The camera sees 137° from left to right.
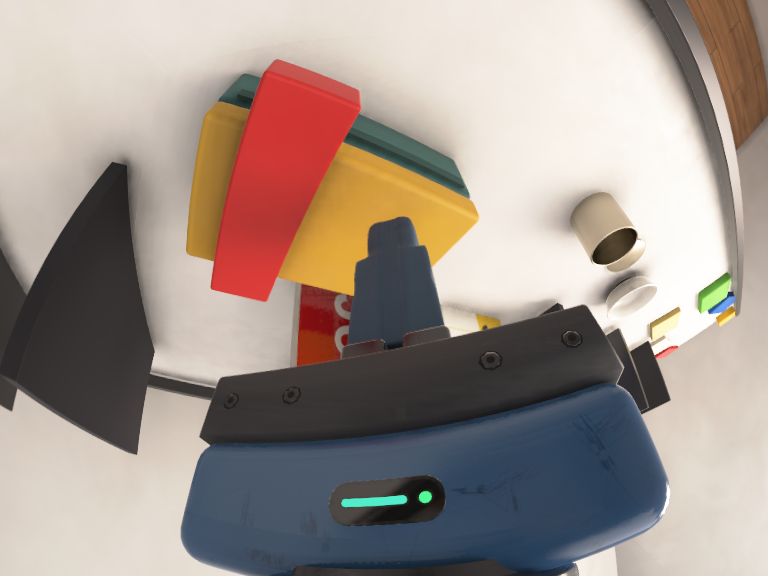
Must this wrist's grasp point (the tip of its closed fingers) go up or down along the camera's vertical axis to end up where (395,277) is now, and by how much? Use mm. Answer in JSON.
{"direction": "down", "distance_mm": 17}

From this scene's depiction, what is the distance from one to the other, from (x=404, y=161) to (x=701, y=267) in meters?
0.65

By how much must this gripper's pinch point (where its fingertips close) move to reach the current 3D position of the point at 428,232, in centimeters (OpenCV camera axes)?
(2.2, -1.4, 4.7)

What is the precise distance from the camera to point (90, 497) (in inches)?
15.59

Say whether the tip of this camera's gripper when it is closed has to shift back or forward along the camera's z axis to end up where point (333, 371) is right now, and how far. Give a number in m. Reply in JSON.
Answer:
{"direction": "back", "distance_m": 0.083}

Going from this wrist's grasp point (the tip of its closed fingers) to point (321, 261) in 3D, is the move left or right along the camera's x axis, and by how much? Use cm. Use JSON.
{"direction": "left", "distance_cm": 4.8}

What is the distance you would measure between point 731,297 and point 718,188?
603 mm

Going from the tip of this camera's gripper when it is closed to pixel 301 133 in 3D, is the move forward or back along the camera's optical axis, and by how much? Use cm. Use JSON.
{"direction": "back", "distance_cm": 3.9}

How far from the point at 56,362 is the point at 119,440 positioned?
8.48 inches

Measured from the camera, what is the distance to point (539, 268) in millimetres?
363

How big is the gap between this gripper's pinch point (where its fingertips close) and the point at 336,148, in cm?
5.4

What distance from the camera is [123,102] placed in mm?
150

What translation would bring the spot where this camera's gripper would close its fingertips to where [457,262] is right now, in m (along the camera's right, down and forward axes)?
(0.074, -0.007, 0.189)

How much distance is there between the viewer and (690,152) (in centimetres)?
21.2

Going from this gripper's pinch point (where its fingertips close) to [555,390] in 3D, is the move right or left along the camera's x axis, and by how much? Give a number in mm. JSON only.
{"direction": "right", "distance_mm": 25}

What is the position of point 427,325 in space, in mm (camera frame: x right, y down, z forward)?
(12, 10, 85)

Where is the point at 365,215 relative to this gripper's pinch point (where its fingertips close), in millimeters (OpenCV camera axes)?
(-17, -21, 31)

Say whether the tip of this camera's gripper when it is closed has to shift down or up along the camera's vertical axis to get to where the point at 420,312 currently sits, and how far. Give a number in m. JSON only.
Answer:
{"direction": "down", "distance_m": 0.028}

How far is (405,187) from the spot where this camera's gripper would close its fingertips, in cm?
3.9

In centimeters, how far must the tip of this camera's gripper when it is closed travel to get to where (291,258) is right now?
8.7
